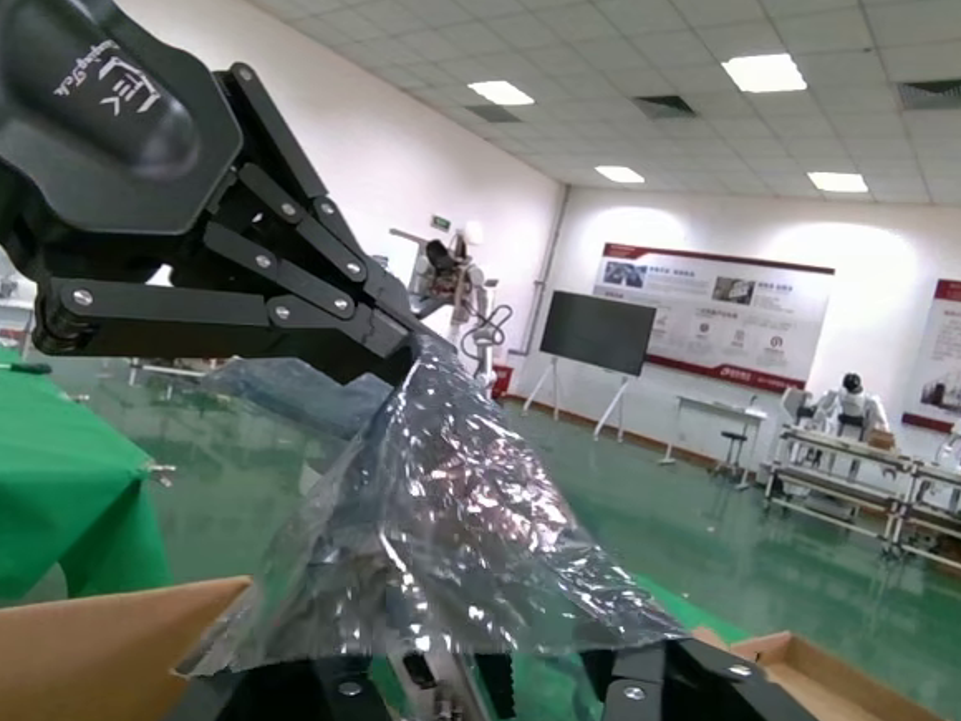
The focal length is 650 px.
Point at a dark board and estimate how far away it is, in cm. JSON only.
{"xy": [592, 330], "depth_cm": 871.3}
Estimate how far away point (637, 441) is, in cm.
884.3
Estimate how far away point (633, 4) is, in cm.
521.7
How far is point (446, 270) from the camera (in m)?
3.45
